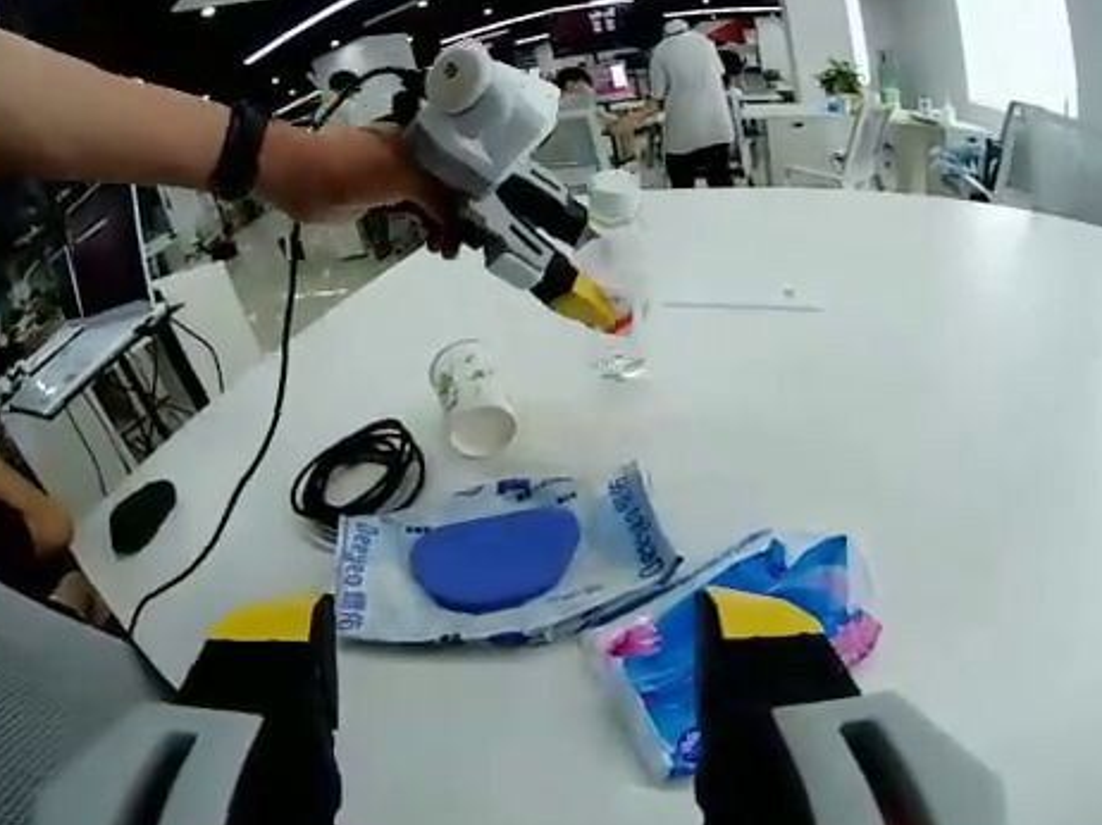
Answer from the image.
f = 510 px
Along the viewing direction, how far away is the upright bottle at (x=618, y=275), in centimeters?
roughly 31.7 cm

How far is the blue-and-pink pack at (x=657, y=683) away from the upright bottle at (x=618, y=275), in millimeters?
roughly 241 mm

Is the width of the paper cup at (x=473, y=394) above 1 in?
yes

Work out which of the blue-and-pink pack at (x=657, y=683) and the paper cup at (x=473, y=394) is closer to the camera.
the blue-and-pink pack

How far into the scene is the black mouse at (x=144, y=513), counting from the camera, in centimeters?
roughly 40.5 cm

